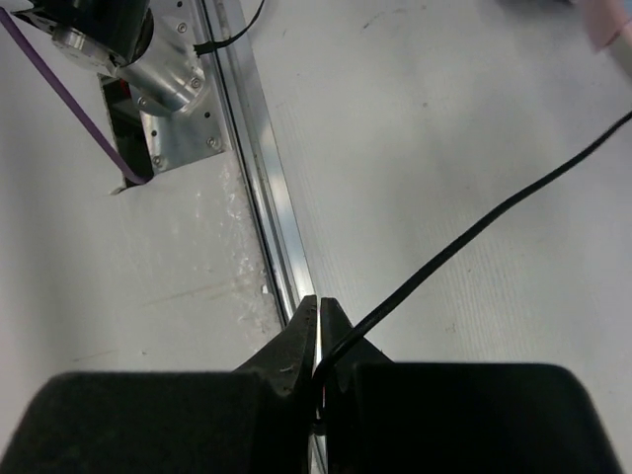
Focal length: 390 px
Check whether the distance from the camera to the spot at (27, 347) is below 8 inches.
No.
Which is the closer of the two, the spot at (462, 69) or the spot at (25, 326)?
The spot at (462, 69).
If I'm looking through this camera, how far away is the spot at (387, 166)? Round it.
~14 inches.
